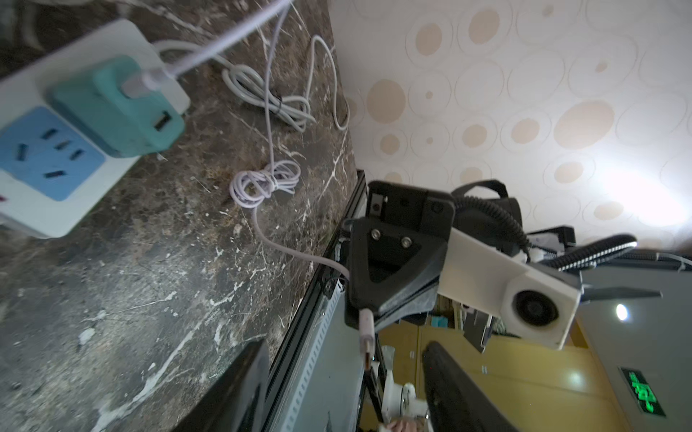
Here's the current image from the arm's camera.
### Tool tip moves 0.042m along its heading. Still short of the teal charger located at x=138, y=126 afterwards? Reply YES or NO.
YES

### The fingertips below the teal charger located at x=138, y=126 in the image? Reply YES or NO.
YES

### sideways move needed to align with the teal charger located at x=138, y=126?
10.6cm to the left

